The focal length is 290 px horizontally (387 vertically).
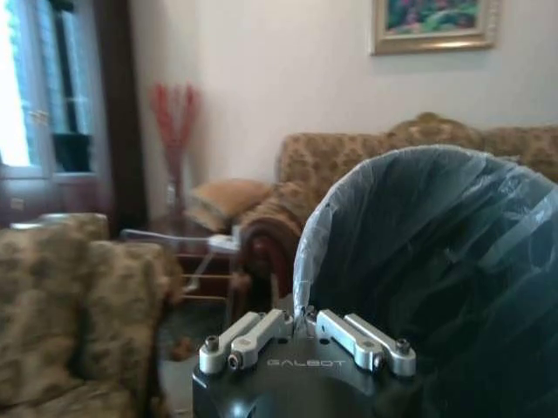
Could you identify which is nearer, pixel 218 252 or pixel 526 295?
pixel 526 295

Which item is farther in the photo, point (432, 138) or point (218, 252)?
point (432, 138)

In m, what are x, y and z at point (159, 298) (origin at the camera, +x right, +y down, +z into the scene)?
(-0.387, 0.207, 0.888)

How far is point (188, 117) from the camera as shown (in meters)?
2.167

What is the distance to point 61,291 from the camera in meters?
0.794

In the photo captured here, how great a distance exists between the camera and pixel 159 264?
936 mm

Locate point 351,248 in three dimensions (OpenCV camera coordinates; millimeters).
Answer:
(57, 23, 230)

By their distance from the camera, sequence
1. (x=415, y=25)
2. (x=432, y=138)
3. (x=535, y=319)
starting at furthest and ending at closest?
(x=415, y=25) → (x=432, y=138) → (x=535, y=319)

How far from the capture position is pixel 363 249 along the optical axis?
23.6 cm

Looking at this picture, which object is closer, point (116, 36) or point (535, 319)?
point (535, 319)

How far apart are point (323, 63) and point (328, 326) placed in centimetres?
215.1

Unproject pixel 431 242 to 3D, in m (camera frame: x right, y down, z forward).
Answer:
(0.128, 0.021, 0.243)

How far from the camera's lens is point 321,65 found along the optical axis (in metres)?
2.103

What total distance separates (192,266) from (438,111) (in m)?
1.868

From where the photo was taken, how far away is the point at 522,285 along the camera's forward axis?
0.218m

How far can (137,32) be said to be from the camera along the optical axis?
2237 millimetres

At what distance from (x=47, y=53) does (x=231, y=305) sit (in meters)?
1.817

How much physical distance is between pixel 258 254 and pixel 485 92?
185.4 centimetres

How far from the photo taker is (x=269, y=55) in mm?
2135

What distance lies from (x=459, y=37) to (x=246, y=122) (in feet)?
5.224

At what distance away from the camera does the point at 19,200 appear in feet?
6.787

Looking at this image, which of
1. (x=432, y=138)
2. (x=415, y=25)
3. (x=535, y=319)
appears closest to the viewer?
(x=535, y=319)

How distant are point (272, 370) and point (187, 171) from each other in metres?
2.348
